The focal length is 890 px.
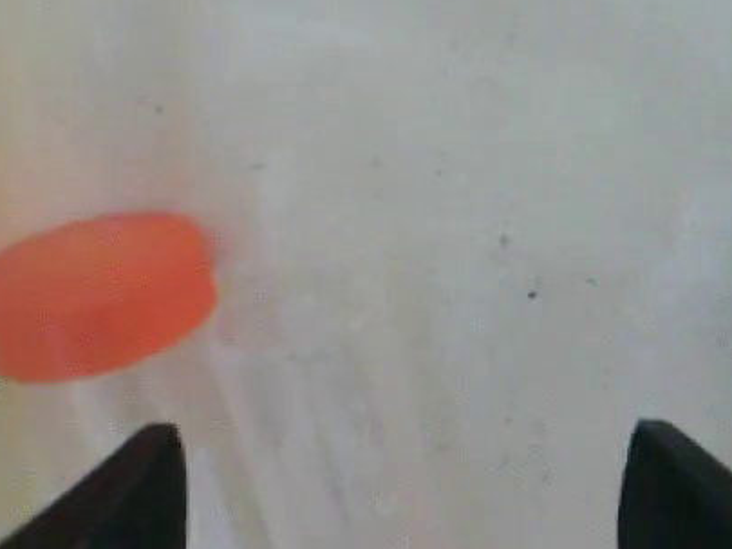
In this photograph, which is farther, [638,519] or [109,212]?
[109,212]

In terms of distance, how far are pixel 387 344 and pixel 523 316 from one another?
23 mm

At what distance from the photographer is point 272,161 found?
0.137 meters

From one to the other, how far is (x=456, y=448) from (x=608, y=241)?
46 millimetres

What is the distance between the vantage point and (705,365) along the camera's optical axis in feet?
0.462

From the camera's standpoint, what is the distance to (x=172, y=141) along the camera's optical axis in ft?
0.454

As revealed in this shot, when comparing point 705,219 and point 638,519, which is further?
point 705,219

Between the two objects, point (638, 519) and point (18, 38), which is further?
point (18, 38)

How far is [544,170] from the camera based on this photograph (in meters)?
0.131

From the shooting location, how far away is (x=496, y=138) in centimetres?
13.1

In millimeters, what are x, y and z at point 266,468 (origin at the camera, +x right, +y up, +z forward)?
(-18, -35, 162)

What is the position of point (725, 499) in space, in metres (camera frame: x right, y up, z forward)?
(0.038, -0.024, 0.093)

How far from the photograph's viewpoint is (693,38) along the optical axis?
0.396 feet

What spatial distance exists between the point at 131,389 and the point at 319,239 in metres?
0.045

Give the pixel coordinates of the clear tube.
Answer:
(349, 488)

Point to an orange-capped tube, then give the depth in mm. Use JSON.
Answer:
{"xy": [93, 295], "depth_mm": 129}

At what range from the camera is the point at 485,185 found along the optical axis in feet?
0.439

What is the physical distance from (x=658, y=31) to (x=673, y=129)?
0.046 feet

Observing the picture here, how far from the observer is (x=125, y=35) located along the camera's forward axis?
133 mm
